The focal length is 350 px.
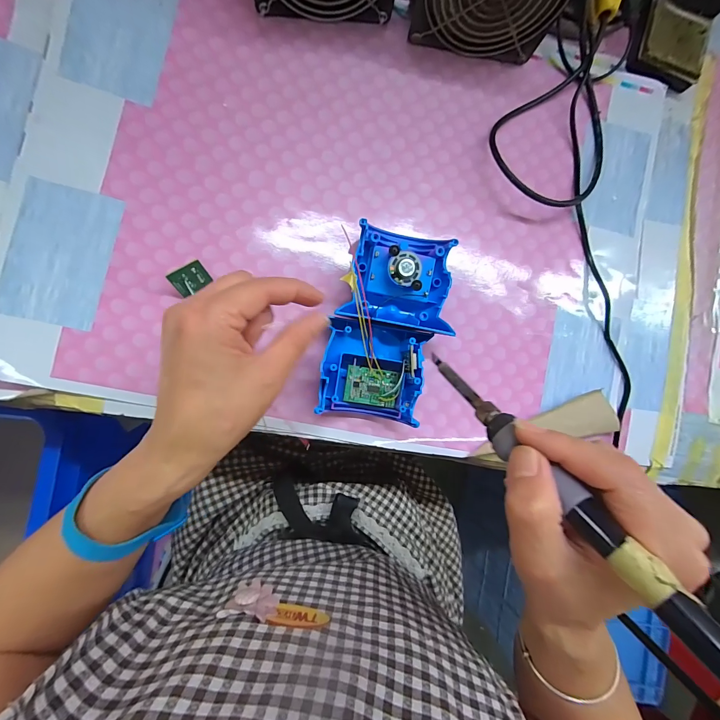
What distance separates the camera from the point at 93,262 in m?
0.276

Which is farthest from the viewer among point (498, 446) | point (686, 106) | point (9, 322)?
point (686, 106)

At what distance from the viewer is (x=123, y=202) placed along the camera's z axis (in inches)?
11.14

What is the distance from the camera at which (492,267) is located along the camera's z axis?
12.78 inches

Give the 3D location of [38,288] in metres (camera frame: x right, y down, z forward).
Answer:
(-0.249, -0.055, 0.268)

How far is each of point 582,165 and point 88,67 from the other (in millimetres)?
441

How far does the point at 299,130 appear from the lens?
12.07 inches

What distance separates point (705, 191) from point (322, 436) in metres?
0.464

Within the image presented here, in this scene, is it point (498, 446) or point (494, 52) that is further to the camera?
point (494, 52)

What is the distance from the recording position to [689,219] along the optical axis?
35.3 cm

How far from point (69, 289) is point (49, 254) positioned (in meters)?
0.030

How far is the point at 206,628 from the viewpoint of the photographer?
0.196 metres

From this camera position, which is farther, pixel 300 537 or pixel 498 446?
pixel 300 537

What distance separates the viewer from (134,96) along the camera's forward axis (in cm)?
28.6

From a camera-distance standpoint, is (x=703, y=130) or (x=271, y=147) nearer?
(x=271, y=147)

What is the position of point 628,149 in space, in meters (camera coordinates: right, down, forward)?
(0.269, -0.211, 0.347)

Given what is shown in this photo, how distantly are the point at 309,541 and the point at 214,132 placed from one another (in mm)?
387

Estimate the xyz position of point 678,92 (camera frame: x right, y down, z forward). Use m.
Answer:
(0.331, -0.278, 0.360)

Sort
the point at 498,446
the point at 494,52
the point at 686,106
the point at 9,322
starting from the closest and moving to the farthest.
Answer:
the point at 498,446, the point at 9,322, the point at 494,52, the point at 686,106

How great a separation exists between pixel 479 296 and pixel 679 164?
0.859 feet

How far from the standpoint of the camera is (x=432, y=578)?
39.2 cm

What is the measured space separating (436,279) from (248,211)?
0.172 meters

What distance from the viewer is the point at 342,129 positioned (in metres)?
0.312
